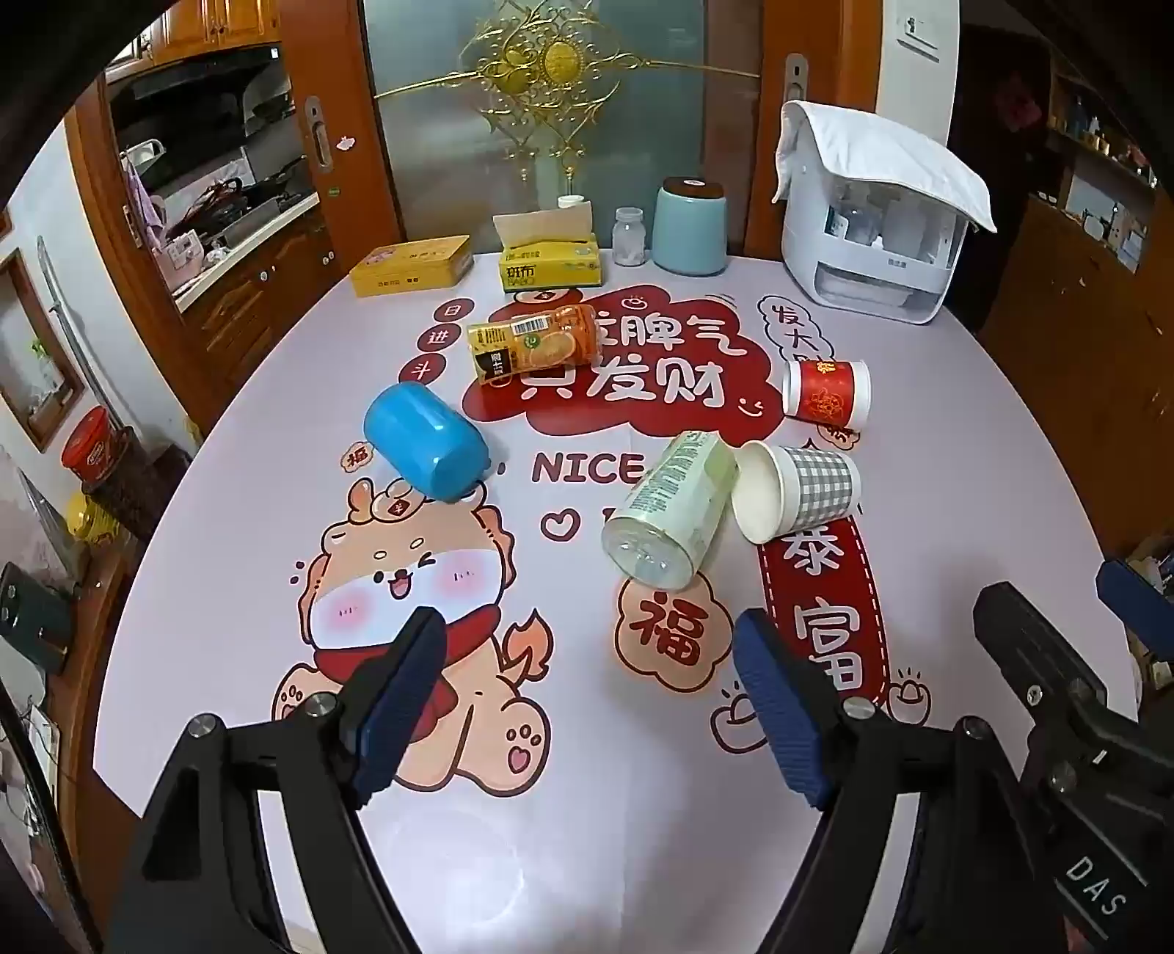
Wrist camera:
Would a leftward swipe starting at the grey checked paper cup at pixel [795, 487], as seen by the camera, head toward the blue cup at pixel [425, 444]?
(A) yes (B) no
(A) yes
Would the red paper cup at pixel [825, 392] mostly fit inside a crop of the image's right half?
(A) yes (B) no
(A) yes
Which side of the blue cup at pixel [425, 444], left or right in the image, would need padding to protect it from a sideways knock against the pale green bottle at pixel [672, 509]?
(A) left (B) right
(B) right
